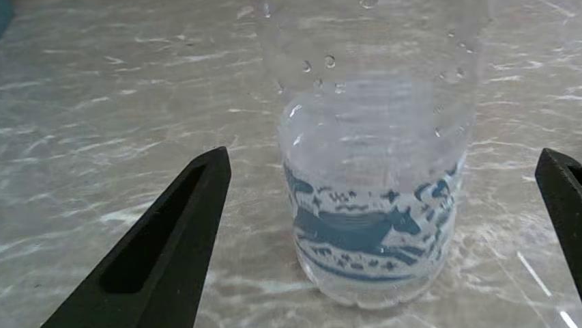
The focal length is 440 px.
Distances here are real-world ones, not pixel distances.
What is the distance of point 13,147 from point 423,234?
0.29 metres

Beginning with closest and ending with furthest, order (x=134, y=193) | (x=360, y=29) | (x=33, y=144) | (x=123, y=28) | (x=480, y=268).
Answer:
(x=360, y=29) < (x=480, y=268) < (x=134, y=193) < (x=33, y=144) < (x=123, y=28)

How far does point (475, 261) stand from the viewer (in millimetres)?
199

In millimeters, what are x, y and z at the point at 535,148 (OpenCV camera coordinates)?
(149, -10, 257)

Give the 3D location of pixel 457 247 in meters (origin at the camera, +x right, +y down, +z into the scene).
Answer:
(0.080, 0.040, 0.207)

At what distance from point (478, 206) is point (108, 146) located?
9.24 inches

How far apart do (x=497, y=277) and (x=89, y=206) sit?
0.718 feet

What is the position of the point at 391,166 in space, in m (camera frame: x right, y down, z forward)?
(0.030, 0.001, 0.132)

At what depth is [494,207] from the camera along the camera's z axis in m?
0.22

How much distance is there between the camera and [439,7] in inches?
4.19

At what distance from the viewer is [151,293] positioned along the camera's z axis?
76mm

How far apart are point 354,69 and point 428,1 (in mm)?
24

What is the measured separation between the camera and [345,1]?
0.341ft

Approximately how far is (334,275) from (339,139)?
0.221 feet

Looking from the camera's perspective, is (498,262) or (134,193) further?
(134,193)

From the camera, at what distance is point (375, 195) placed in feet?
0.45

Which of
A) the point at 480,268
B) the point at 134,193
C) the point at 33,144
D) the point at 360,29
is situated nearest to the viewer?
the point at 360,29

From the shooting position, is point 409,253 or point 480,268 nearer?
point 409,253

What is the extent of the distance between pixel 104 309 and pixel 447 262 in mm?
164

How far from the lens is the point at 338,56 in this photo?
0.11m

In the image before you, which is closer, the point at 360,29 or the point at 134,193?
the point at 360,29

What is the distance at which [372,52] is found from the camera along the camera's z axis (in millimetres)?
110

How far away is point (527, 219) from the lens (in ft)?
0.70
